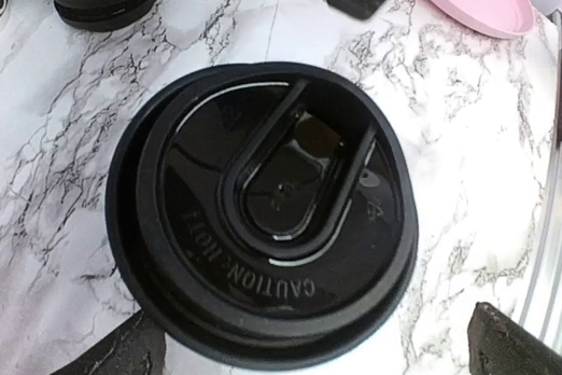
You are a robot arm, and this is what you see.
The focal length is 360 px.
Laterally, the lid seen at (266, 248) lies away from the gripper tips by 1.1 cm left.
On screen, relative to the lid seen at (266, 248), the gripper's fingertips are lower.
